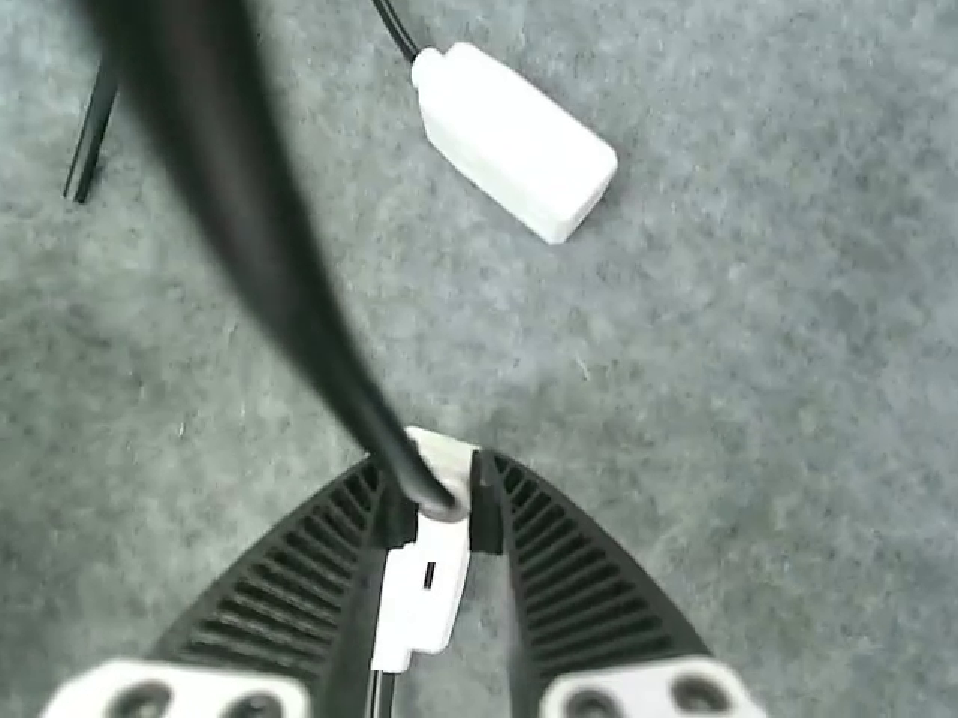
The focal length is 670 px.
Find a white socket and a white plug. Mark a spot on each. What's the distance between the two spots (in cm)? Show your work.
White socket: at (517, 138), depth: about 15.9 cm
White plug: at (424, 584), depth: about 16.3 cm
Difference across the image: about 10.9 cm
Depth difference = 16.3 - 15.9 = 0.4 cm
Distance = sqrt(difference across the image^2 + depth difference^2) = sqrt(10.9^2 + 0.4^2) = 10.9 cm
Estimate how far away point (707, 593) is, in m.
0.182
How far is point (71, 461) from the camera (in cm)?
18.0
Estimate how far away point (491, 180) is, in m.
0.172
